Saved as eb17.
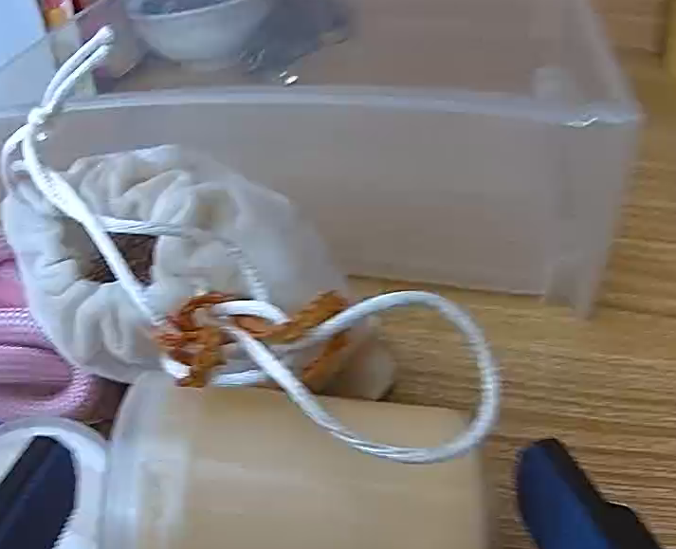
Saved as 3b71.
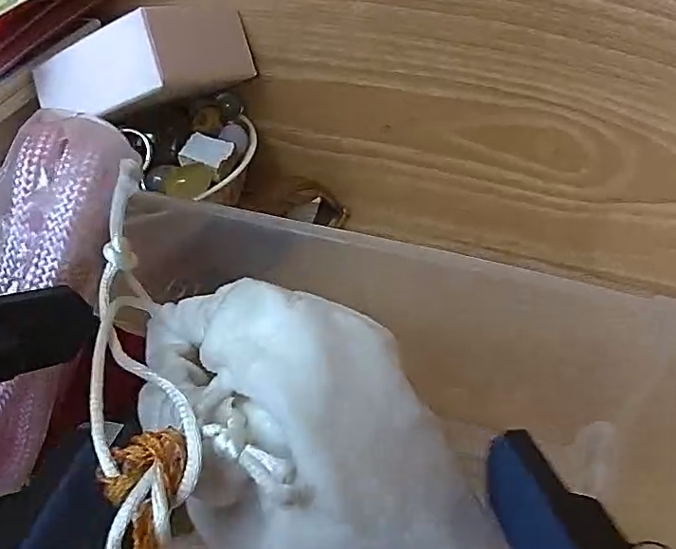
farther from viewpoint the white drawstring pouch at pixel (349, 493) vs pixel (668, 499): pixel (668, 499)
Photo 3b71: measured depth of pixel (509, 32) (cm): 22
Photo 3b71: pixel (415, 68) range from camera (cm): 24
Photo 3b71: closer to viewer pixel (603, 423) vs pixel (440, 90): pixel (603, 423)
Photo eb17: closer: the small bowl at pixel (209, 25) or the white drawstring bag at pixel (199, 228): white drawstring bag
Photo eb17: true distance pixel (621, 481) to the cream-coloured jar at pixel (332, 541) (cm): 10
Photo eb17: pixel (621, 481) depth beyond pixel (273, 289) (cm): 3
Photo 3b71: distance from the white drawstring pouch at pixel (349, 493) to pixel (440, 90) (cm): 20
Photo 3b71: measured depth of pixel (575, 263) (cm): 28
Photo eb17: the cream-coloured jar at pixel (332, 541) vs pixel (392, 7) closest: cream-coloured jar at pixel (332, 541)
